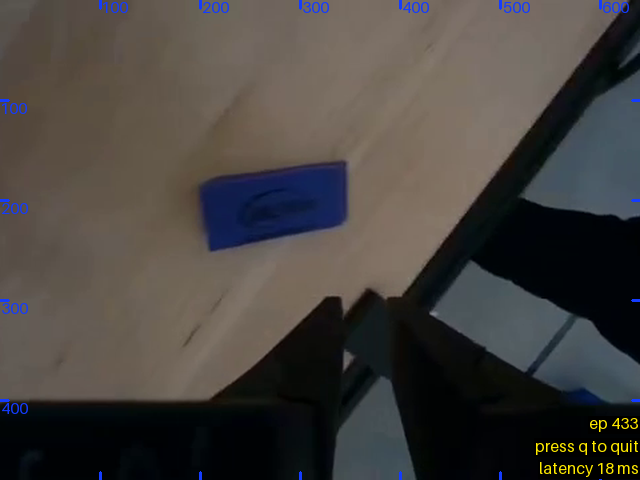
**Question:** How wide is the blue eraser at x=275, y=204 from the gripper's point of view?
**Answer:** 2.2 cm

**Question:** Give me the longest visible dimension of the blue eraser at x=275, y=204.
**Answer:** 4.8 cm

